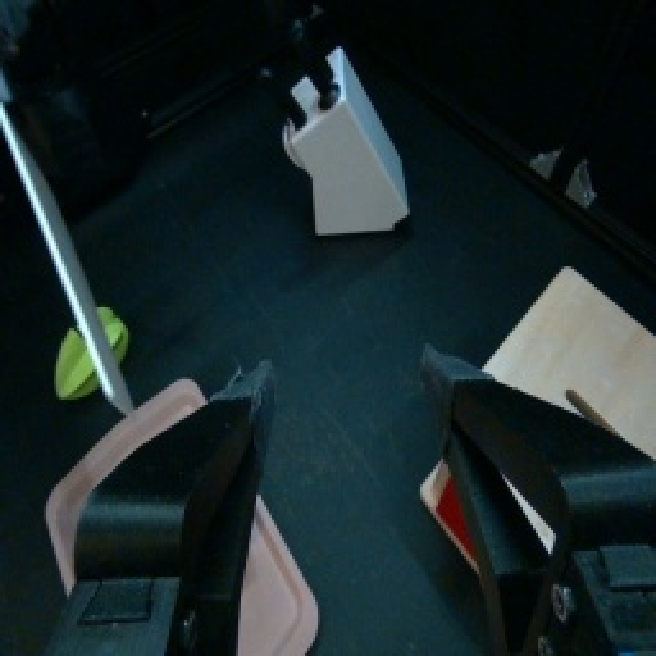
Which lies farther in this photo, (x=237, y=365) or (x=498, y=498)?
(x=237, y=365)

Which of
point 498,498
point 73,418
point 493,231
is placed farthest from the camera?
point 493,231

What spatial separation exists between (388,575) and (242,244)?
1.018ft

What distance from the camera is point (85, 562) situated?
0.228ft

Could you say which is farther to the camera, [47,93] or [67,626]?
[47,93]

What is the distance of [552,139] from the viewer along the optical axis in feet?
1.509

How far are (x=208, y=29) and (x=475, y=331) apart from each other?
22.45 inches

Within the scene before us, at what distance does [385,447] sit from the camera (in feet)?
1.171

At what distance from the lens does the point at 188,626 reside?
0.072 metres

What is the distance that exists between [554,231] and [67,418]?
1.758ft

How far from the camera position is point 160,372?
0.401 metres

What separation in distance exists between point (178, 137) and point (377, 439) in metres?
0.446

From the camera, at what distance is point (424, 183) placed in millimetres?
505

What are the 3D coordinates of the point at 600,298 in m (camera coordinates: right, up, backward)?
(0.196, 0.015, -0.289)

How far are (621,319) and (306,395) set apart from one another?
0.255m

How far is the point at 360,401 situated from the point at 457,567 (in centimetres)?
13.1

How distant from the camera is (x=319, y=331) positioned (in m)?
0.413

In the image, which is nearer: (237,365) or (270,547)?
(270,547)

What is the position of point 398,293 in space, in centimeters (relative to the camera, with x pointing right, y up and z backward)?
(7.3, 2.6, -43.0)

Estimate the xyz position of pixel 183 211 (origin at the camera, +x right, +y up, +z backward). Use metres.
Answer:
(-0.186, 0.109, -0.508)

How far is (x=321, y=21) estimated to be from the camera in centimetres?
64.8

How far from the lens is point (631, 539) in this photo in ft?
0.233

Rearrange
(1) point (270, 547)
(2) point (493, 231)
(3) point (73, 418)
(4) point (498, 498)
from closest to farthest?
(4) point (498, 498) < (1) point (270, 547) < (3) point (73, 418) < (2) point (493, 231)
